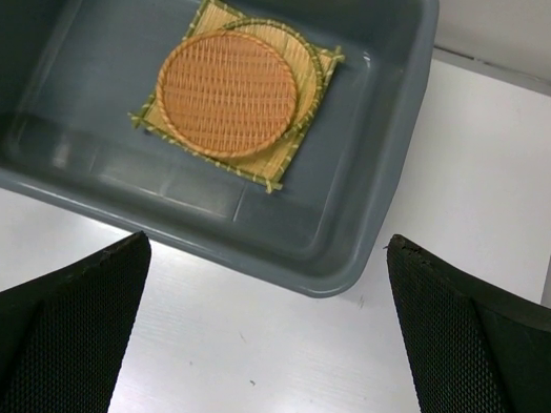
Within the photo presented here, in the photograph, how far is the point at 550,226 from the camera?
562mm

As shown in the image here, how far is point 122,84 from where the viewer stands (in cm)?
56.7

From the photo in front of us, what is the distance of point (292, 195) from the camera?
0.55 metres

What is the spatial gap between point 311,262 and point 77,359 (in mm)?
435

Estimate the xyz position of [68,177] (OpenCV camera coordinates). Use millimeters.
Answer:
(-274, -39, 549)

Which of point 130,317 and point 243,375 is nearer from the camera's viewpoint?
point 130,317

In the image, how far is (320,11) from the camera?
1.750ft

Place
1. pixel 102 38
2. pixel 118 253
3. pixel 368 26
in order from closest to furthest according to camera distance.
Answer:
pixel 118 253 < pixel 368 26 < pixel 102 38

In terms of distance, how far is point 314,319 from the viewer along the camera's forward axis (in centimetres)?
54.4

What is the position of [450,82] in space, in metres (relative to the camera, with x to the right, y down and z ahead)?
(0.254, -0.180, 0.584)

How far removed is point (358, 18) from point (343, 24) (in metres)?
0.03

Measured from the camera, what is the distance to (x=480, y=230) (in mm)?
560

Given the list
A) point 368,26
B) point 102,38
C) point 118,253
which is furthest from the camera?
point 102,38

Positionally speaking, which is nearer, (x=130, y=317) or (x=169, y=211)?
(x=130, y=317)

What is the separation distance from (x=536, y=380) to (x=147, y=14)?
638 millimetres

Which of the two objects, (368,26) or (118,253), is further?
(368,26)

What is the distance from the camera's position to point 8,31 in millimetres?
501

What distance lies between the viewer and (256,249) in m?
0.48

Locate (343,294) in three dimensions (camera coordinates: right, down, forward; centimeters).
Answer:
(8.9, 11.6, 54.7)

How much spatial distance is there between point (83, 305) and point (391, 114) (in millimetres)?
390

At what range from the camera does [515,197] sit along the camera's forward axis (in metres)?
0.57

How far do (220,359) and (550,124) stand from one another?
0.56 m

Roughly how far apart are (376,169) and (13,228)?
473 mm
